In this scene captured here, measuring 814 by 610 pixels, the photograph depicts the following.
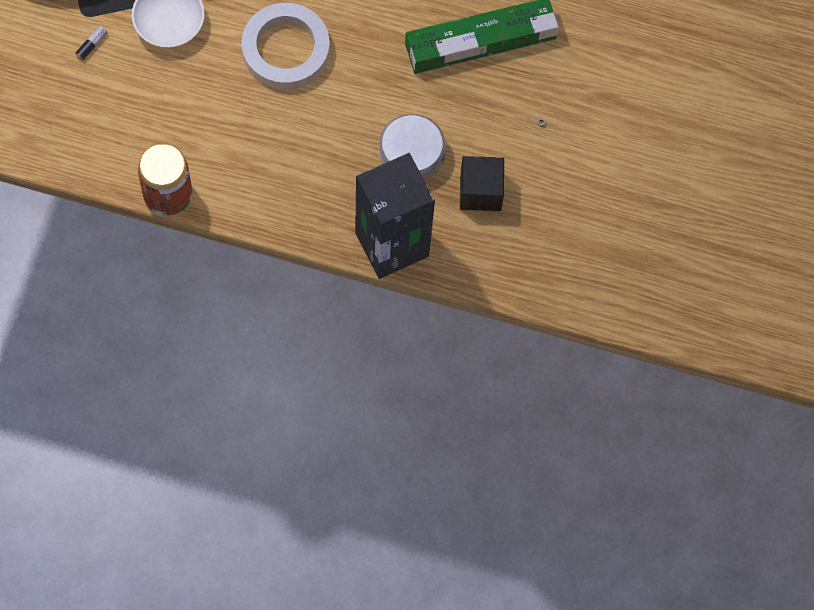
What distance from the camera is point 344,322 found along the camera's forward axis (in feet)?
11.428

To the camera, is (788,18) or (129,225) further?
(129,225)

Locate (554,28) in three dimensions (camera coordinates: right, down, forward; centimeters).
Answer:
(19.2, -36.0, 294.3)

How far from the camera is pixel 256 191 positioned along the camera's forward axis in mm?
2895

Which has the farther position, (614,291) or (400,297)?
(400,297)

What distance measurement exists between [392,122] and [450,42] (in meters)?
0.136

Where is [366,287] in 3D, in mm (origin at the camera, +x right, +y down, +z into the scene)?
(-62, -26, 3503)

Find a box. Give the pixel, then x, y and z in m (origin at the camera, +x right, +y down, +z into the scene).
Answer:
(481, 35), at (0.096, -0.350, 2.935)

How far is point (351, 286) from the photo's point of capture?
350.3cm

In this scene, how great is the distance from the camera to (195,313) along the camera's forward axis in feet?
11.422

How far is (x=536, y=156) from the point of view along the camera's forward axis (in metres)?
2.921

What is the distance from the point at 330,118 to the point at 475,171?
21.4 centimetres

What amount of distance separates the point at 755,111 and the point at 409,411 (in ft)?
2.573

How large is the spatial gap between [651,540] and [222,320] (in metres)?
0.734

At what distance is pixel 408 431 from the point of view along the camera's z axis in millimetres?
3429

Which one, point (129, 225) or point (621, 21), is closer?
point (621, 21)

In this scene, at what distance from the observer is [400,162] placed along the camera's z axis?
2.703 meters

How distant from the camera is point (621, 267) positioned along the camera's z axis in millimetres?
2874
